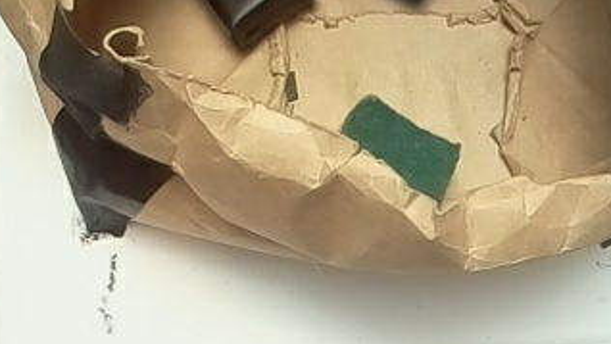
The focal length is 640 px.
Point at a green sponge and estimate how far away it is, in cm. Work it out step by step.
Position in the image: (402, 147)
Edges: (347, 115), (452, 175)
Size in pixels = sqrt((452 - 347)^2 + (175 - 115)^2) = 121 px
True size ≈ 5.3 cm
Depth = focal length * true size / size in pixels = 640 * 5.3 / 121 = 28.0 cm
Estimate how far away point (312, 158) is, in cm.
18.6
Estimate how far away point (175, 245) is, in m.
0.296
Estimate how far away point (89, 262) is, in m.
0.297
